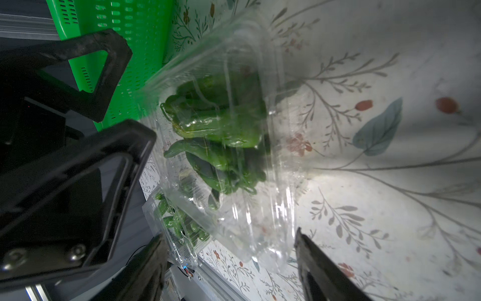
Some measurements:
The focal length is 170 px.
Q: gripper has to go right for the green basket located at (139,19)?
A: no
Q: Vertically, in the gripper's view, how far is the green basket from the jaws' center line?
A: Just 4.8 inches up.
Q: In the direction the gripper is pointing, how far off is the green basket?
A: Something like 6.5 inches.
